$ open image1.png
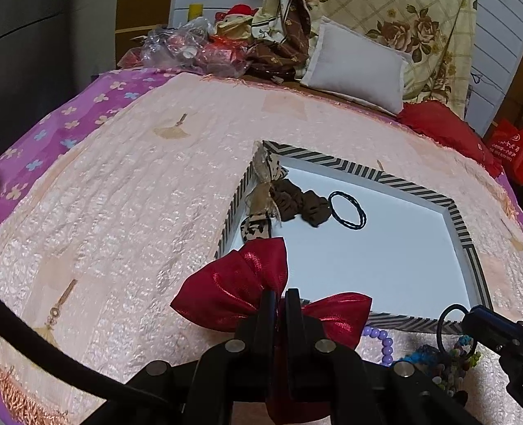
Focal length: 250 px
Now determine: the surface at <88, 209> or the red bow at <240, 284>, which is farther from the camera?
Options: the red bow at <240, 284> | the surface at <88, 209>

the surface at <88, 209>

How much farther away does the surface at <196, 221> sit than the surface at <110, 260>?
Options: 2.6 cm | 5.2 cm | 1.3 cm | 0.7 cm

5.2 cm

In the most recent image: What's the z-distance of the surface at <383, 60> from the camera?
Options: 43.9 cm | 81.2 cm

81.2 cm

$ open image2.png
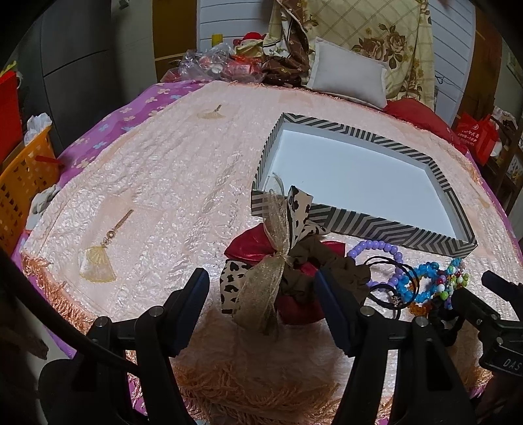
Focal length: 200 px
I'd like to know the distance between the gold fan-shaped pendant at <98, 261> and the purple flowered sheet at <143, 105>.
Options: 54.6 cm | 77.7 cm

54.6 cm

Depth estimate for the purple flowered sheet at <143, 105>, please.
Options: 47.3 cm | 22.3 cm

47.3 cm

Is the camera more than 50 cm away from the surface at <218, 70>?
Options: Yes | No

Yes

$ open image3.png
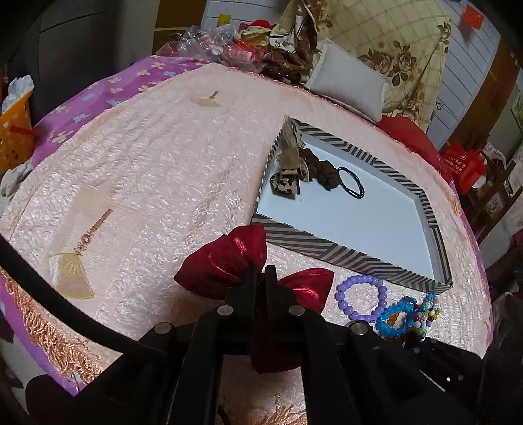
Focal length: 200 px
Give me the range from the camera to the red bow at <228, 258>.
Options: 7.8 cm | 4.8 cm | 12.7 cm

12.7 cm

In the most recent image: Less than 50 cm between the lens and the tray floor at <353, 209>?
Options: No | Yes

Yes

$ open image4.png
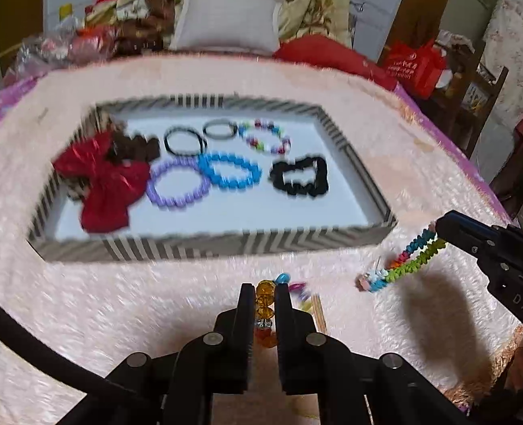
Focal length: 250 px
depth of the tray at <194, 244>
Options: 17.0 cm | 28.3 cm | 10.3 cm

17.0 cm

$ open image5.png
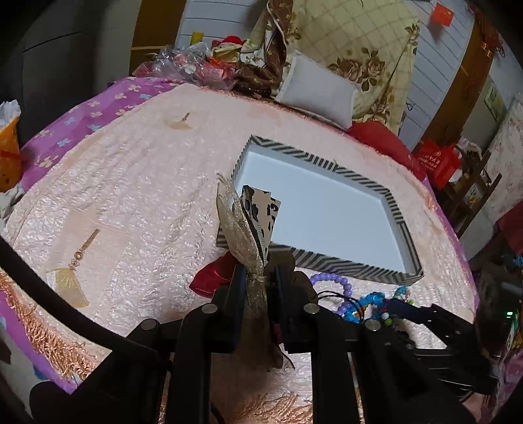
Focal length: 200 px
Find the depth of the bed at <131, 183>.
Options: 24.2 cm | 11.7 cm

24.2 cm

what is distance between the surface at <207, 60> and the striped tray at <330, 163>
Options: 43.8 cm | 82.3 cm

82.3 cm

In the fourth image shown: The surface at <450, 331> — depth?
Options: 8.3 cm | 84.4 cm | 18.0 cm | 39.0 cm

18.0 cm

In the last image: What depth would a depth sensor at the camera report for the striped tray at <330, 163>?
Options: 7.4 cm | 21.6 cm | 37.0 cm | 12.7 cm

37.0 cm

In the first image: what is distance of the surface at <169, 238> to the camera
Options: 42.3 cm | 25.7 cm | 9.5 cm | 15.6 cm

25.7 cm

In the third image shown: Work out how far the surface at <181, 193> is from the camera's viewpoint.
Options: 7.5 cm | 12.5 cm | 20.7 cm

20.7 cm

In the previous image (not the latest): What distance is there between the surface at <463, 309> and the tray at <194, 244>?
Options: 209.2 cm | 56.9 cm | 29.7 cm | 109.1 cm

29.7 cm

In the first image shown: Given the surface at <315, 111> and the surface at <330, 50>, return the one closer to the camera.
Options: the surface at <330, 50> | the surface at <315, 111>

the surface at <315, 111>

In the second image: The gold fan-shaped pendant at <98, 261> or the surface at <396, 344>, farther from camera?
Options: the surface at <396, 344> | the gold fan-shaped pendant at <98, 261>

the gold fan-shaped pendant at <98, 261>

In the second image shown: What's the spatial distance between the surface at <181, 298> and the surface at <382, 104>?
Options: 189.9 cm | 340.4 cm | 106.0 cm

106.0 cm

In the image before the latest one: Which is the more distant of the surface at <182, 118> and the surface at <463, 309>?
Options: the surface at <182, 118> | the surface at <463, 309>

the surface at <182, 118>

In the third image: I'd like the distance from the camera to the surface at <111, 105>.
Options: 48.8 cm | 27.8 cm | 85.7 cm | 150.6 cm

27.8 cm

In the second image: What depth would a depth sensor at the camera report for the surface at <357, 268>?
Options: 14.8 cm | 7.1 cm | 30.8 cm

14.8 cm

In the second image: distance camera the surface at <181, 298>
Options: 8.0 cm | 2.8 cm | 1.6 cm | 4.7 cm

8.0 cm

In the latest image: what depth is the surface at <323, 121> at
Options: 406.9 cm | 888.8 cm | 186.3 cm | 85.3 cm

85.3 cm

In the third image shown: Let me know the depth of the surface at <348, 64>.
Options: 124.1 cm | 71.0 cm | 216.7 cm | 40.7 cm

71.0 cm

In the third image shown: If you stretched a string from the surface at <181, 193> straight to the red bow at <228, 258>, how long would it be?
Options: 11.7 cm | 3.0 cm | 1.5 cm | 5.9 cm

11.7 cm

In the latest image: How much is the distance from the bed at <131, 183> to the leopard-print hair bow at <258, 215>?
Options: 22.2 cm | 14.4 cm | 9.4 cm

22.2 cm

